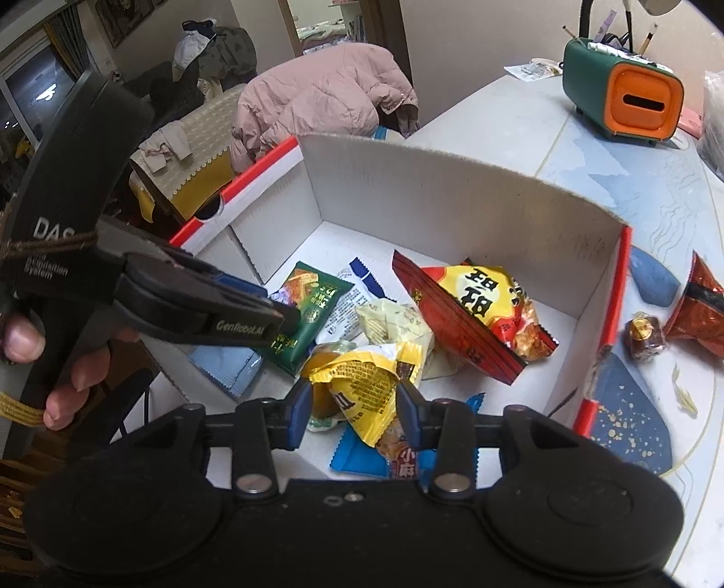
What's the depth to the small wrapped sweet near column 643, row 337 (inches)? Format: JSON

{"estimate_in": 7.4}

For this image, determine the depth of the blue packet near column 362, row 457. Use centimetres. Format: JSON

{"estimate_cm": 20.6}

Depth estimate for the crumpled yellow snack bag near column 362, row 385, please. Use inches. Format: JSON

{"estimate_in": 6.8}

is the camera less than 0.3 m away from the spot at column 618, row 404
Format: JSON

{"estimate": true}

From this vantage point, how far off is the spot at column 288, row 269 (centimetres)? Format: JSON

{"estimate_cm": 32.5}

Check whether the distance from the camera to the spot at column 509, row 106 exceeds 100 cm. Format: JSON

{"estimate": false}

